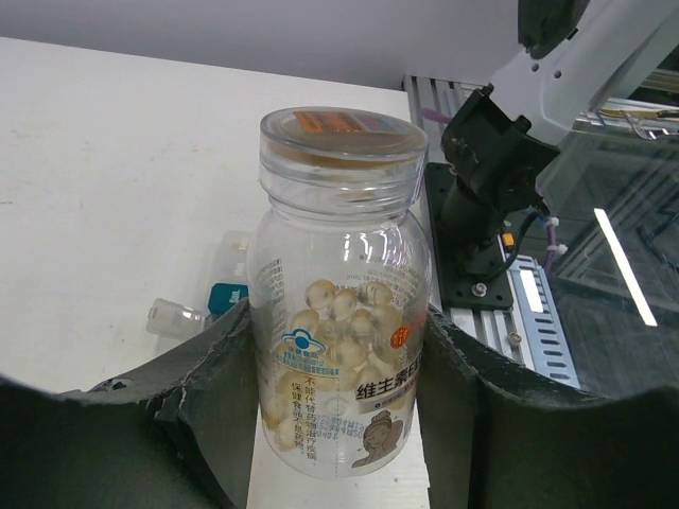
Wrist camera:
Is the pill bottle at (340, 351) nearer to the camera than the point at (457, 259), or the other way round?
The pill bottle at (340, 351).
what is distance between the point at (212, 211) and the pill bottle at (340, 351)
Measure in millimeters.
About 355 mm.
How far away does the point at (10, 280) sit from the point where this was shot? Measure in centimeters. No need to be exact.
About 35 cm.
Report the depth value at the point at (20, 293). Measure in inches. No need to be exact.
About 14 in.
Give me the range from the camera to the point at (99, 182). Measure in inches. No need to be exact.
About 17 in.
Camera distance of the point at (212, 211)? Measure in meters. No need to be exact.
About 0.42 m.
